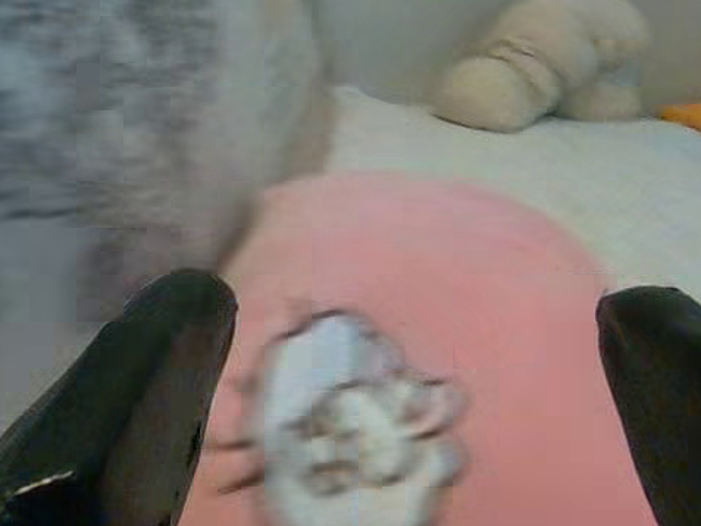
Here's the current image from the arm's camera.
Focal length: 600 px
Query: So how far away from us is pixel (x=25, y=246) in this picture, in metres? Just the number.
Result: 0.177
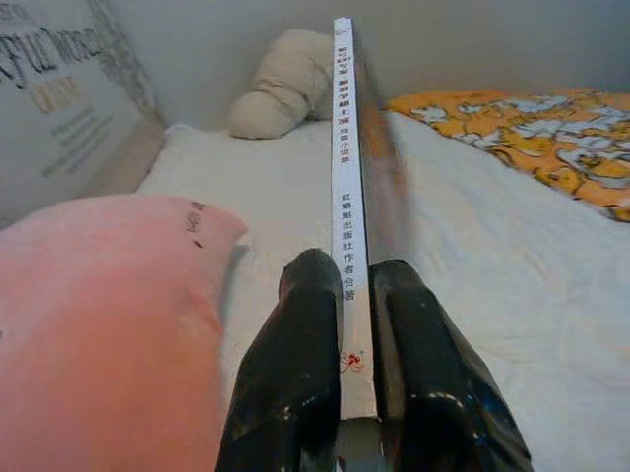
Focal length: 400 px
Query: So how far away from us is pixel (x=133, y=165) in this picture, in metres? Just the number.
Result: 0.887
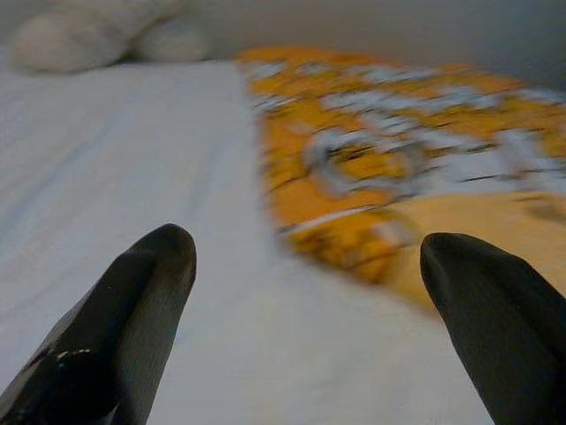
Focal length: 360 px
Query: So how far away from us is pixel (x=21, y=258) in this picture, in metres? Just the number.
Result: 0.318
